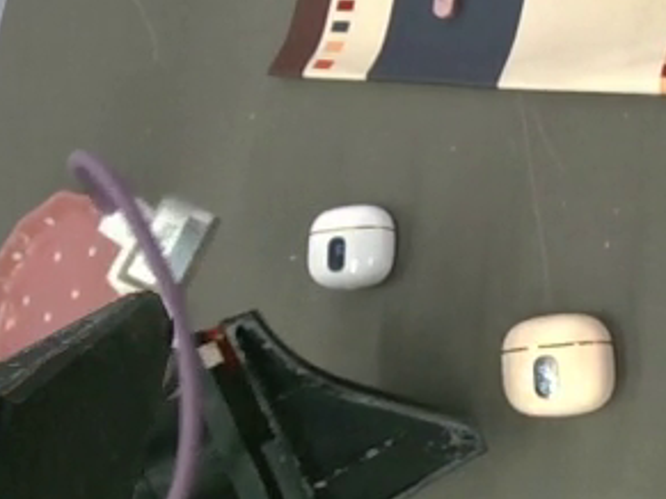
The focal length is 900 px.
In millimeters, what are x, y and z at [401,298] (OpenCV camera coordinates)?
(38, 26, 488)

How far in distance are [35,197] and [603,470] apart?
51.3 centimetres

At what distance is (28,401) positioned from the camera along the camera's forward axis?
0.106 meters

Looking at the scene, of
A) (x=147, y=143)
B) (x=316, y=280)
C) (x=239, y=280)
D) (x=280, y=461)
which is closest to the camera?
(x=280, y=461)

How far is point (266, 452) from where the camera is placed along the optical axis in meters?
0.378

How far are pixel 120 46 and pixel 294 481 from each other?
44.1 cm

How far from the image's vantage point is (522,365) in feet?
1.333

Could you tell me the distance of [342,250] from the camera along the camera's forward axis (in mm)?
490

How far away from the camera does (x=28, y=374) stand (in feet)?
0.360

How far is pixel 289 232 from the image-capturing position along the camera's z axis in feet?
1.812

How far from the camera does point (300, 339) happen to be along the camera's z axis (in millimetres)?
530

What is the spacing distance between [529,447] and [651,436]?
61mm

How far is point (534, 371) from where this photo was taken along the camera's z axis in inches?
15.77

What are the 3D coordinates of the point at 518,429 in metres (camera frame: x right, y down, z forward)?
(0.089, 0.086, 0.428)

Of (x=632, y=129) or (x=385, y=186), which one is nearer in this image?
(x=632, y=129)

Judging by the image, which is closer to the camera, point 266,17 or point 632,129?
point 632,129

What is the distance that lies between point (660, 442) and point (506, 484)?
0.261ft

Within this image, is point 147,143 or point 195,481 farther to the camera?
point 147,143

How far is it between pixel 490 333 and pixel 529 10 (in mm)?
172

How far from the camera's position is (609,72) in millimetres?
422

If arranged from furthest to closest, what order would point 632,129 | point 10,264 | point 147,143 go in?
point 10,264, point 147,143, point 632,129

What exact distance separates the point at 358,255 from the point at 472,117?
96mm

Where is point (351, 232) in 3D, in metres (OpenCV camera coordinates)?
(0.011, -0.010, 0.490)
